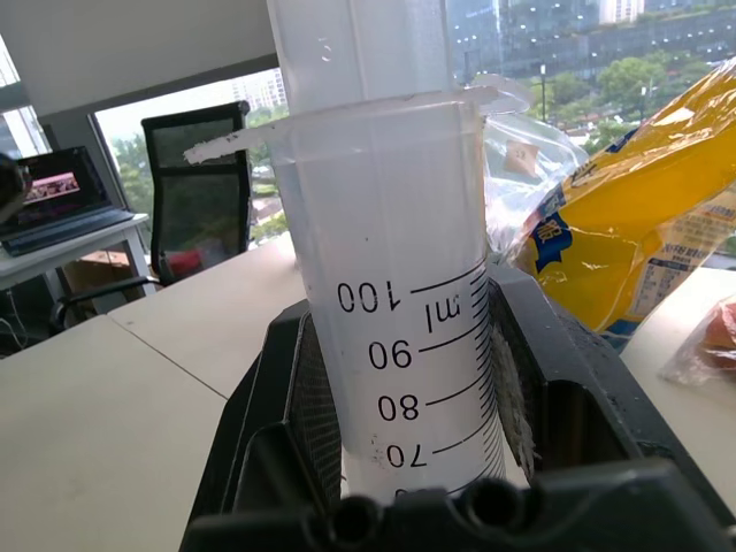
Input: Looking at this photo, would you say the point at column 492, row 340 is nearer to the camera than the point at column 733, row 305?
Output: Yep
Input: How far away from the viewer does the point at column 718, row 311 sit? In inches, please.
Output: Somewhere near 13.5 inches.
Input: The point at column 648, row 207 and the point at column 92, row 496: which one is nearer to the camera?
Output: I'd say the point at column 648, row 207.
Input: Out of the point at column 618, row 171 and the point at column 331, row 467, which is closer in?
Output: Looks like the point at column 331, row 467.
